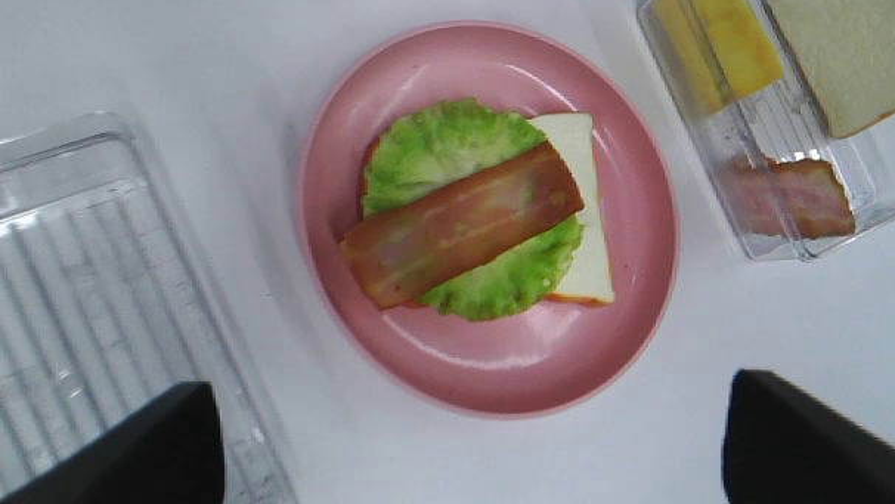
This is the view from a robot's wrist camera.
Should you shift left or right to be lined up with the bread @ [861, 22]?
Right.
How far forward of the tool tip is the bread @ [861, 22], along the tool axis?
Approx. 35.6 cm.
